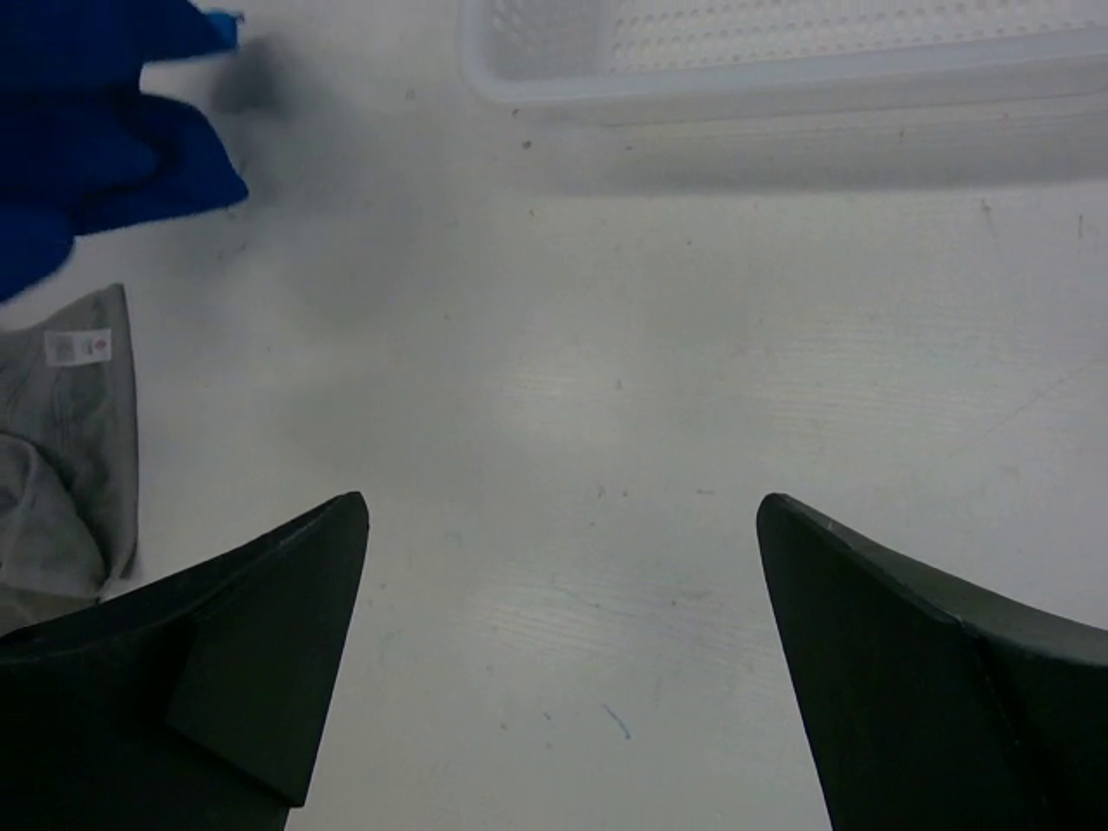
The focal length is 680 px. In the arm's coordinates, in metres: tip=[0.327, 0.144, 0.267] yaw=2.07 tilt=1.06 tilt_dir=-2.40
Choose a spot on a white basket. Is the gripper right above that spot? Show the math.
White basket: pixel (610, 61)
Spot straight below the gripper: (740, 513)
Offset right in the picture ≈ -0.069 m
Offset up in the picture ≈ 0.281 m
Picture right, in the arm's axes = (cos(yaw), sin(yaw)) = (cos(2.07), sin(2.07)) = (-0.479, 0.878)
Picture up, in the arm's axes = (-sin(yaw), cos(yaw)) = (-0.878, -0.479)
Move = offset right * picture right + offset up * picture up = -0.069 * (-0.479, 0.878) + 0.281 * (-0.878, -0.479) = (-0.214, -0.195) m
Goal = tip + move = (0.327, 0.144) + (-0.214, -0.195) = (0.113, -0.051) m
Distance to move = sqrt((-0.214)^2 + (-0.195)^2) = 0.290 m
Lined up (within 0.02 m)? 0.290 >= 0.02, so no
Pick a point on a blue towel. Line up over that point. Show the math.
Blue towel: pixel (101, 154)
Spot straight below the gripper: (740, 513)
Offset right in the picture ≈ -0.333 m
Offset up in the picture ≈ 0.204 m
Picture right, in the arm's axes = (cos(yaw), sin(yaw)) = (cos(2.07), sin(2.07)) = (-0.479, 0.878)
Picture up, in the arm's axes = (-sin(yaw), cos(yaw)) = (-0.878, -0.479)
Move = offset right * picture right + offset up * picture up = -0.333 * (-0.479, 0.878) + 0.204 * (-0.878, -0.479) = (-0.020, -0.390) m
Goal = tip + move = (0.327, 0.144) + (-0.020, -0.390) = (0.307, -0.246) m
Distance to move = sqrt((-0.020)^2 + (-0.390)^2) = 0.391 m
Lined up to begin with (within 0.02 m)? 0.391 >= 0.02, so no
